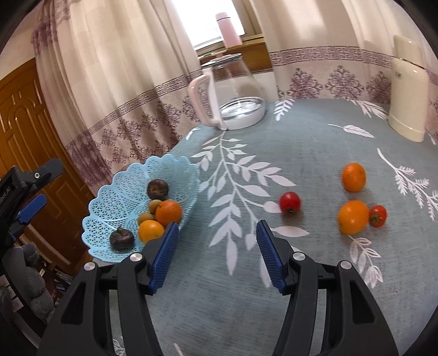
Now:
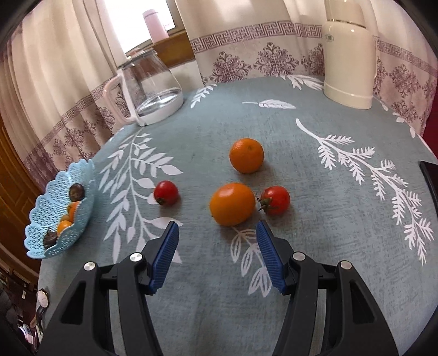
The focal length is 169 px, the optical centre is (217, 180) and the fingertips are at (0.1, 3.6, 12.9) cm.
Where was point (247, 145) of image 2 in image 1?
[358, 169]
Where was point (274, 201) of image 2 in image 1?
[380, 216]
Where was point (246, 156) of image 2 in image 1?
[357, 179]
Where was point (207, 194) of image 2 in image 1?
[324, 207]
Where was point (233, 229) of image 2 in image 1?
[350, 237]
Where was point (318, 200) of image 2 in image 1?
[399, 217]
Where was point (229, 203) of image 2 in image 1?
[356, 216]
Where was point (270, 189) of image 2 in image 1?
[376, 207]
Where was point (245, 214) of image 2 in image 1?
[363, 225]
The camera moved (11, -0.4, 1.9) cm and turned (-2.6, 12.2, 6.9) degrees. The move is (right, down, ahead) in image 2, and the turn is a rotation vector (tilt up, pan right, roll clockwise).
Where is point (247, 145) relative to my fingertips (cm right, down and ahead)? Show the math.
Same point in image 1: (358, 169)
Lens distortion: too large to triangulate
Depth by eye ≈ 17.7 cm
Right of the camera = (x - centre x) × depth / focal length = (247 - 217) × 17.7 / 169 = 3.1 cm
Down from the camera = (y - centre y) × depth / focal length = (145 - 180) × 17.7 / 169 = -3.7 cm
From the fingertips = (right, down, depth) - fingertips = (3.1, -3.7, 17.7) - (0.1, 3.6, 12.9) = (3.0, -7.3, 4.8) cm
Between the fingers? no
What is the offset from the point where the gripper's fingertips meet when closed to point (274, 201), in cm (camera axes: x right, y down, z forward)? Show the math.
Same point in image 1: (380, 216)
Lens distortion: too large to triangulate
Depth by eye ≈ 13.8 cm
Right of the camera ≈ 4.9 cm
Down from the camera ≈ 1.8 cm
From the fingertips = (right, down, depth) - fingertips = (4.9, 1.8, 13.8) - (0.1, 3.6, 12.9) = (4.8, -1.8, 0.9) cm
Between the fingers? maybe
